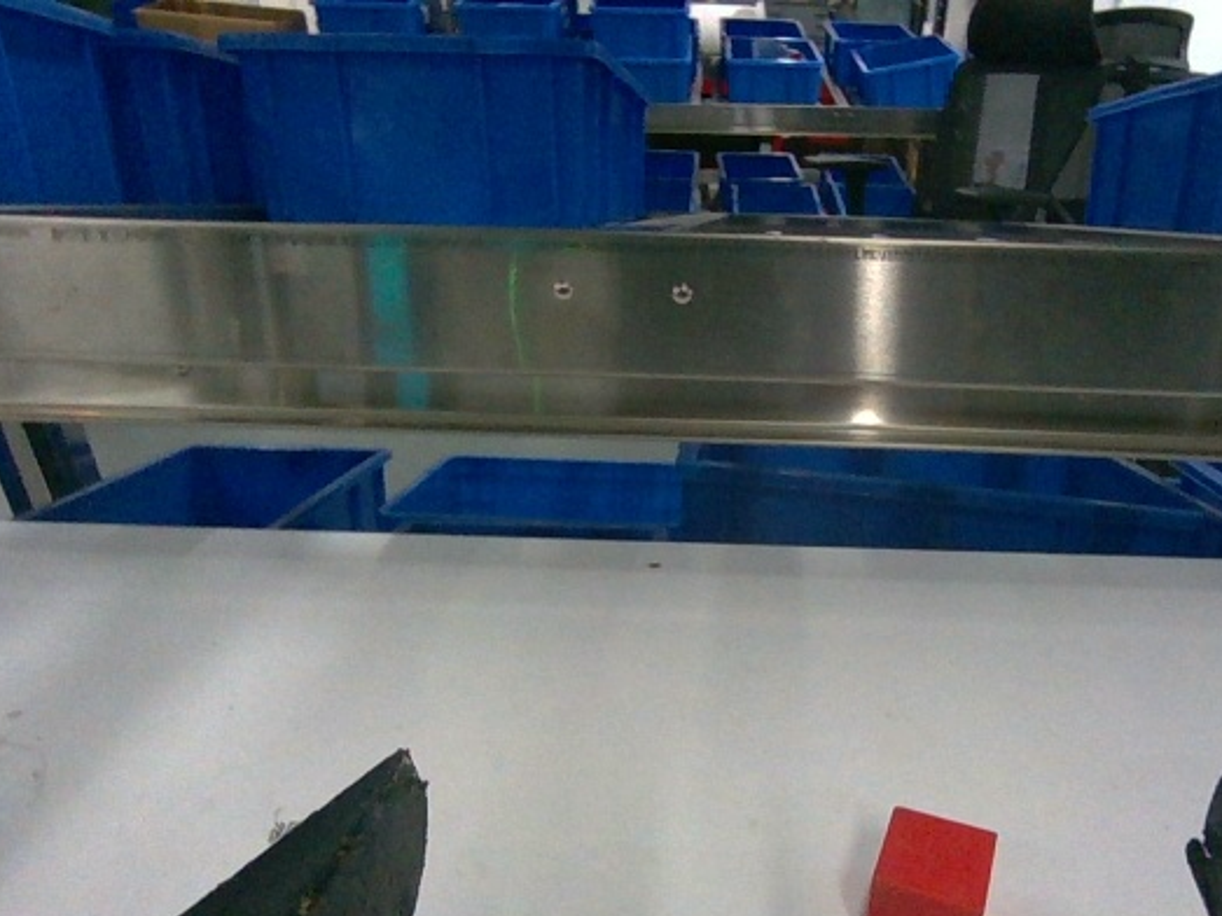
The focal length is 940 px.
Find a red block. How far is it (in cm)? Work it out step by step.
Location: (926, 889)
Endpoints: (873, 878), (983, 908)
Size in the image = sqrt((983 - 873)**2 + (908 - 878)**2) = 114 px
Physical size ~ 3.4 cm
Distance from the camera = focal length * physical size / size in the image = 940 * 3.4 / 114 = 28.0 cm
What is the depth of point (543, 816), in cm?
36.3
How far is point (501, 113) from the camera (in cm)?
88.3
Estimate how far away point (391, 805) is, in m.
0.09
